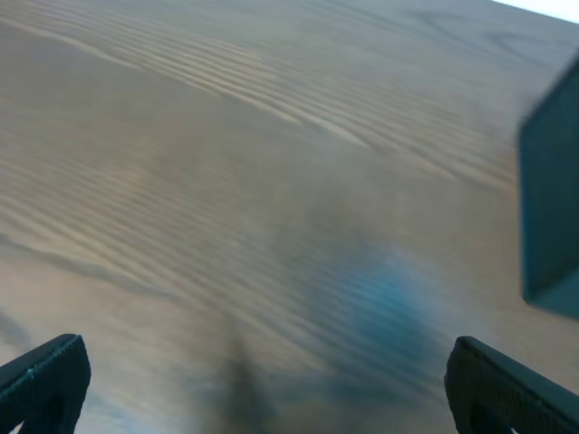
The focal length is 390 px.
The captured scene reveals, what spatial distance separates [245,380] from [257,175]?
14.8cm

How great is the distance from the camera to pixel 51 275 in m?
0.230

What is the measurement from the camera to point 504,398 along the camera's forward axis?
0.076 metres

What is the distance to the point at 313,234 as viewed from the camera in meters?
0.273

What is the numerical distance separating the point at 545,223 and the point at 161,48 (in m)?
0.358

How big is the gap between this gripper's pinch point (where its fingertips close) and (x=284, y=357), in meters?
0.136

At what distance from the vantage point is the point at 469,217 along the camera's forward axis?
30.1 centimetres

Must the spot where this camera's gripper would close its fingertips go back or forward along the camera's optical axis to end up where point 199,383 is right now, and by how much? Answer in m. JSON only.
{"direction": "forward", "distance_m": 0.113}

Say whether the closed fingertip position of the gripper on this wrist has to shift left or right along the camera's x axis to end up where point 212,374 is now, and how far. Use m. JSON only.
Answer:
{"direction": "left", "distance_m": 0.035}

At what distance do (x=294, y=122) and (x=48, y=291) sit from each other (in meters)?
0.225

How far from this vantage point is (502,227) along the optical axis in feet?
0.982

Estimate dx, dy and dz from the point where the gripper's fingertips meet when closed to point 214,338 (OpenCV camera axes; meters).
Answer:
(-0.037, 0.036, 0.128)

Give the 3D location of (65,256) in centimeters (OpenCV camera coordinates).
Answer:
(-14.2, 2.5, 23.9)

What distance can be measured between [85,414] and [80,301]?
0.063 metres

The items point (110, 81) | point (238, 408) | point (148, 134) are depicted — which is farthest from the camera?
point (110, 81)

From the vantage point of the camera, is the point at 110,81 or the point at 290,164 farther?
the point at 110,81

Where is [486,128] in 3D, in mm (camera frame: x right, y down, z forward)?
(177, -80, 364)

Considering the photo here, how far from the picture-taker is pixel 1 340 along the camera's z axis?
0.205 meters

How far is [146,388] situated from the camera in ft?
0.666

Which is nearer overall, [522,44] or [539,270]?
[539,270]

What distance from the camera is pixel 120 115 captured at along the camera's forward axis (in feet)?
1.037

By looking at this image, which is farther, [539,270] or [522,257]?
[522,257]

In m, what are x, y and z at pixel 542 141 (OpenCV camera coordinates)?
(0.197, -0.059, 0.317)

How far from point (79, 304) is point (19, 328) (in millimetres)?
33

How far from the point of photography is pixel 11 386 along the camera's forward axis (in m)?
0.066

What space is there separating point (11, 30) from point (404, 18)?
0.423m

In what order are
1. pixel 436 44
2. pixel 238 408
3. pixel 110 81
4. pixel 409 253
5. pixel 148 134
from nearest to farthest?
pixel 238 408
pixel 409 253
pixel 148 134
pixel 110 81
pixel 436 44
